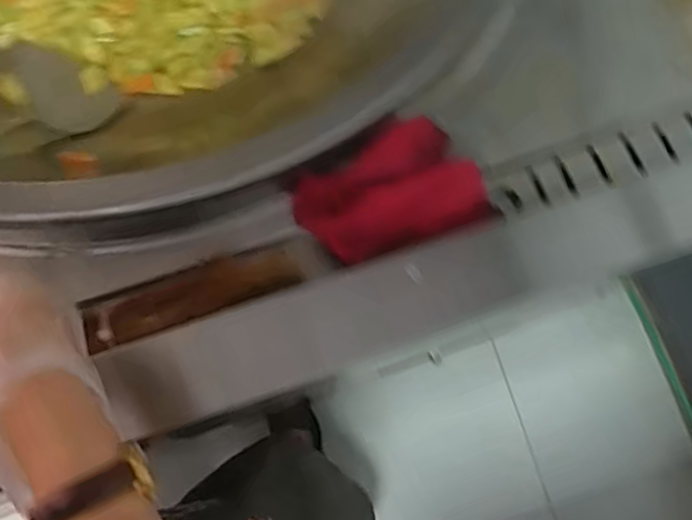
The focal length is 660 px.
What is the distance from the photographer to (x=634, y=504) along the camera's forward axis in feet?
3.404

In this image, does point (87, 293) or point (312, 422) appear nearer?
point (87, 293)

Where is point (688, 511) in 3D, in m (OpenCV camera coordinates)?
(0.516, 0.379, 0.987)

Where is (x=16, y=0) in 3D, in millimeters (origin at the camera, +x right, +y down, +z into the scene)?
(-403, -317, 802)

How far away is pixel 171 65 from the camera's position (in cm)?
78.2

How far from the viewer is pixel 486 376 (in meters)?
1.251

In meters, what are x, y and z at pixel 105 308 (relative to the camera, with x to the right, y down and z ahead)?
(-0.195, 0.039, 0.530)

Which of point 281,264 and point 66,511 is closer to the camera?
point 66,511

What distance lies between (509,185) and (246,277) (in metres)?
0.249

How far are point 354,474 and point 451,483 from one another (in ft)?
0.636

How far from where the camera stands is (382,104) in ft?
1.774

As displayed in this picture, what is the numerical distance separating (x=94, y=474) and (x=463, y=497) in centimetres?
99.1

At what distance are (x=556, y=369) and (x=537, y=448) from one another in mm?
141

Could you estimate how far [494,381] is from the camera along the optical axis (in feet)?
4.074

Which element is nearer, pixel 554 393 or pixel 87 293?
pixel 87 293

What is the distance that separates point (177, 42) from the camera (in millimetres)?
787

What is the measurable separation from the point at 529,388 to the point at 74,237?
0.875 meters

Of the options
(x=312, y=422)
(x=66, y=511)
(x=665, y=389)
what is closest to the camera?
(x=66, y=511)

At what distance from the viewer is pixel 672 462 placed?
1033 mm

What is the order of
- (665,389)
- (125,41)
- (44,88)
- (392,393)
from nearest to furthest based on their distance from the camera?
1. (44,88)
2. (125,41)
3. (665,389)
4. (392,393)

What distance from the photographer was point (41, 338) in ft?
1.027

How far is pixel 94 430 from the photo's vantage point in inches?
11.73
